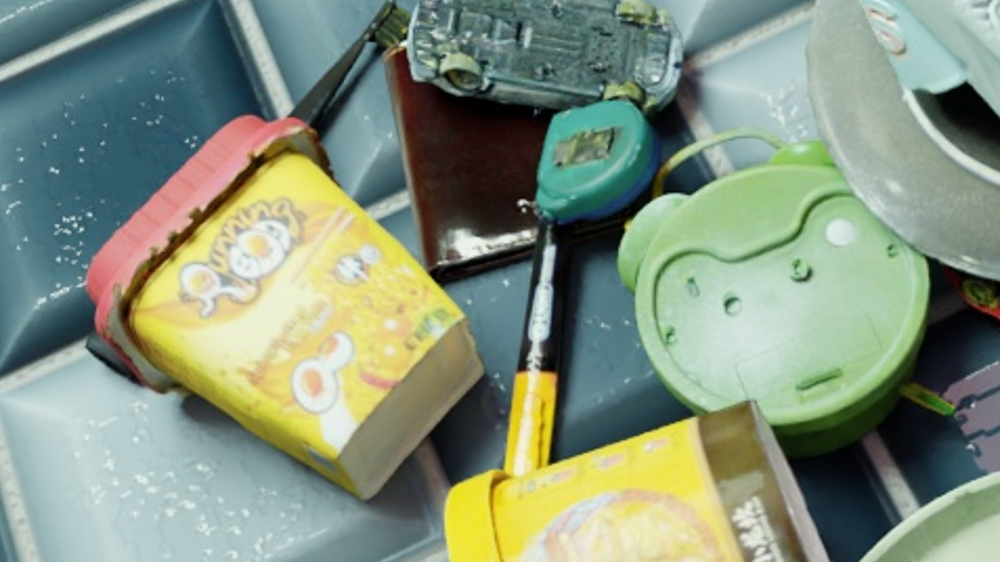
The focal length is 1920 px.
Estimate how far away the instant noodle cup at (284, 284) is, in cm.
78.0
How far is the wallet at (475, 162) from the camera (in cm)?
85.9
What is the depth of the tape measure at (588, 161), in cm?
81.3
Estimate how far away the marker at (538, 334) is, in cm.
80.1
